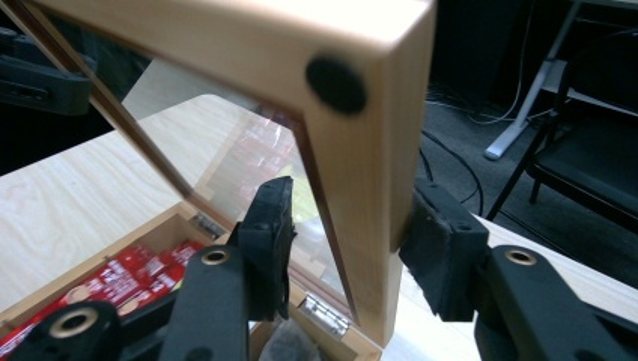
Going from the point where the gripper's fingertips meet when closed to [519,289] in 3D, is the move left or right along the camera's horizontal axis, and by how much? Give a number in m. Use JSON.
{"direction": "right", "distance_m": 0.028}

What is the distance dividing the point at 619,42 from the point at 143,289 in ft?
3.039

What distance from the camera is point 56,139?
1090 mm

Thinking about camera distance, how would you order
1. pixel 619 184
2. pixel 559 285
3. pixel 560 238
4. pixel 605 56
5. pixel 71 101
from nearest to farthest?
pixel 559 285 < pixel 71 101 < pixel 605 56 < pixel 619 184 < pixel 560 238

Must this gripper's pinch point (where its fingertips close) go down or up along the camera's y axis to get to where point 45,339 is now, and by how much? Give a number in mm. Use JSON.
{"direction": "down", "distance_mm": 17}

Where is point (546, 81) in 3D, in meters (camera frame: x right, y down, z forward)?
(1.122, -0.482, 1.593)

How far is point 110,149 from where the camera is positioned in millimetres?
509

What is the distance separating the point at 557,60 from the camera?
1530 millimetres

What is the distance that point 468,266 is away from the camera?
0.245 ft

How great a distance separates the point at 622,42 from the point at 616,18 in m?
1.052

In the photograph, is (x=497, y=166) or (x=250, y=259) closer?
(x=250, y=259)

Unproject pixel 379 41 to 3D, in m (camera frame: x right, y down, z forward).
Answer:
(0.007, -0.016, 0.039)

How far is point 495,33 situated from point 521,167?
0.788 meters

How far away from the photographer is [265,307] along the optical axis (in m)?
0.074

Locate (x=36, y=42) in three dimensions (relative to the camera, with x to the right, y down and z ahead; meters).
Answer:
(-0.151, -0.074, 0.174)

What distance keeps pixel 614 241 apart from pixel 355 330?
1.501 meters

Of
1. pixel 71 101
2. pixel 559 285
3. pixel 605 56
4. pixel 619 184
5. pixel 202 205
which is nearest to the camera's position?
pixel 559 285

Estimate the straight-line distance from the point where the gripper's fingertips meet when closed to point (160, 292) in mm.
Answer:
205

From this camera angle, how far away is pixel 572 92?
1.548 m

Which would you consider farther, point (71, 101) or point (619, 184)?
point (619, 184)

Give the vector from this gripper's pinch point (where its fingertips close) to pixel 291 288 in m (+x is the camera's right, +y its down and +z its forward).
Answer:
(-0.030, 0.077, 0.140)

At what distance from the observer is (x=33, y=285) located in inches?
13.05

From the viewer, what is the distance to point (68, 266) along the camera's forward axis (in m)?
0.349

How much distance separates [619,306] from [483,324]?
0.389 m

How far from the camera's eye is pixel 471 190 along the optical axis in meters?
1.425

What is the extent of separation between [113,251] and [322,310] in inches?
7.24

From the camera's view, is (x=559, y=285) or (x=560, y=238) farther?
(x=560, y=238)
